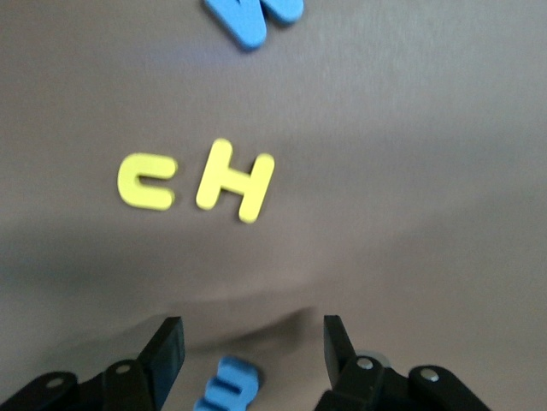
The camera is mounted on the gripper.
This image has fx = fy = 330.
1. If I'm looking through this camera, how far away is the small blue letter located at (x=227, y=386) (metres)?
0.174 m
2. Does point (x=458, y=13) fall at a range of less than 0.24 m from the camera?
yes
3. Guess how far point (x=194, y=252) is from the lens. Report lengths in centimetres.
16.3 cm
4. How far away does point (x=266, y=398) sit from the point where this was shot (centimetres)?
18.1 cm
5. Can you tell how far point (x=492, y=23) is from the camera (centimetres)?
15.8 cm
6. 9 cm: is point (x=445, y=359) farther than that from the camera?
yes
